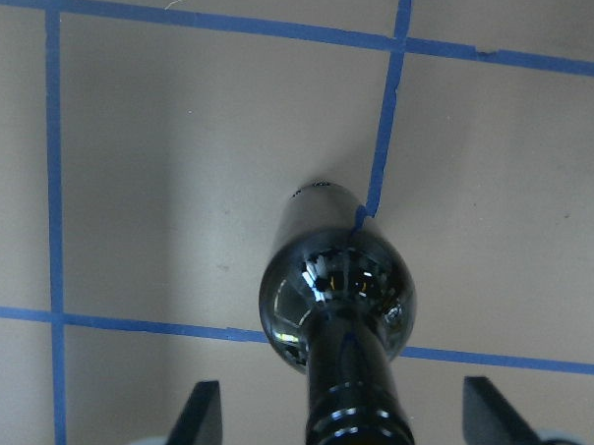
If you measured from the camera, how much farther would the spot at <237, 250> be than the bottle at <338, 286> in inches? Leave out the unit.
7.0
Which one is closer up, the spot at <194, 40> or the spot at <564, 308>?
spot at <194, 40>
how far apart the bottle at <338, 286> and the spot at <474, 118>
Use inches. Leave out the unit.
8.4
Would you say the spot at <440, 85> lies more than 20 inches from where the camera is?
No
